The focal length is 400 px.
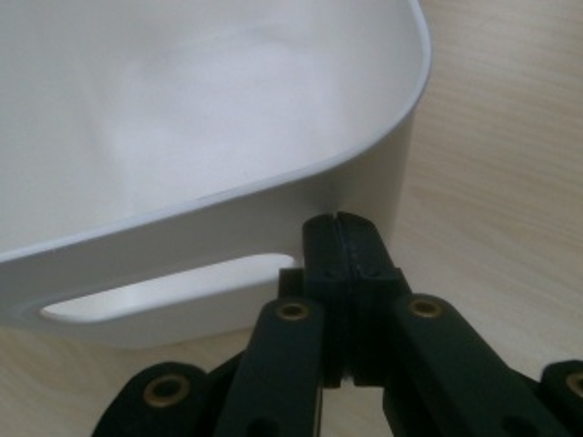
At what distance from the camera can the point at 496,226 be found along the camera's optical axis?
22.5cm

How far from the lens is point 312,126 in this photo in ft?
0.887

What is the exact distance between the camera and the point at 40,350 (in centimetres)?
23.6

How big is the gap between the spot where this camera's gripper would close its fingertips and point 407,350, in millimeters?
50

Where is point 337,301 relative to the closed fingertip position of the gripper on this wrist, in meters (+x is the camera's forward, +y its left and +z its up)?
(-0.034, 0.001, -0.008)

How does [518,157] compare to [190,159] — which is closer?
[518,157]

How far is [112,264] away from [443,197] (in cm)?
19.4

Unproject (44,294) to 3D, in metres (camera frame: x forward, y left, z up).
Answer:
(0.117, 0.073, -0.022)

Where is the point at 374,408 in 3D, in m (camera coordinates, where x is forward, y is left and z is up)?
(0.197, -0.042, -0.096)

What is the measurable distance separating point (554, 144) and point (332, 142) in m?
0.138

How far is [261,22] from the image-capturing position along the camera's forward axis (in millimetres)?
308

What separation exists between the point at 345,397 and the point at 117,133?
23.4 centimetres

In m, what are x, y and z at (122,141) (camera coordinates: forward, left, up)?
(0.287, 0.122, 0.056)

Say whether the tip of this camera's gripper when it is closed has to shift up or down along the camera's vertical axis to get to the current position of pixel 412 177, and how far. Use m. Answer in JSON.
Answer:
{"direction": "up", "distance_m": 0.034}

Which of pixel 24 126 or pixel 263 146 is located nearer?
pixel 24 126

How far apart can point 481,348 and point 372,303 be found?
0.072 feet

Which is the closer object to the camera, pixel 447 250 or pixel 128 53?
pixel 447 250

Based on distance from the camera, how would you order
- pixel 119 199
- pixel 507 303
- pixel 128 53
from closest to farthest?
pixel 507 303, pixel 119 199, pixel 128 53

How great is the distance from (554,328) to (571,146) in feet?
0.378

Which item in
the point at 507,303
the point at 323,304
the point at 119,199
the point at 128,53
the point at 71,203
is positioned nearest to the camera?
the point at 323,304

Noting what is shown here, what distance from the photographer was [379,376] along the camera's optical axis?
0.079 m

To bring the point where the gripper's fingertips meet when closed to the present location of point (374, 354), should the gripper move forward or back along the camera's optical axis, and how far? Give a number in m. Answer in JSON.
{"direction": "back", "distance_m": 0.033}

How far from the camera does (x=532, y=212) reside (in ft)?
0.739

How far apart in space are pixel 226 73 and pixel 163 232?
0.776 ft

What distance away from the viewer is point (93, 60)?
0.928ft

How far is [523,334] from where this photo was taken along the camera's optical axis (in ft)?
0.652

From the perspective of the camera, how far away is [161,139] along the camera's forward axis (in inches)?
11.28
